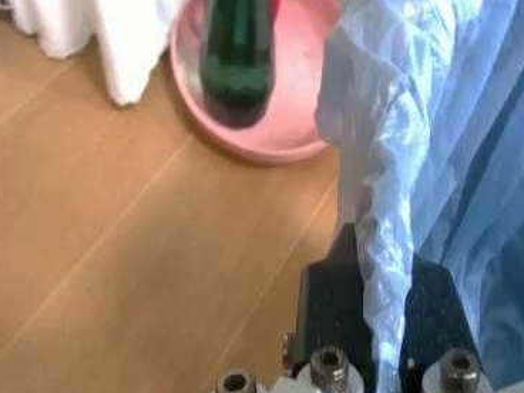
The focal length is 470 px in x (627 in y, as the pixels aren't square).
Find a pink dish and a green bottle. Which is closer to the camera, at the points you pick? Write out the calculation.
Pink dish: pixel (284, 135), depth ≈ 50.9 cm
Green bottle: pixel (237, 53), depth ≈ 44.0 cm
Compare the depths: 44.0 < 50.9
Closer to the camera: green bottle
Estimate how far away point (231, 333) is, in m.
0.42
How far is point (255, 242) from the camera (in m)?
0.46
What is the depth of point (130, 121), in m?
0.47
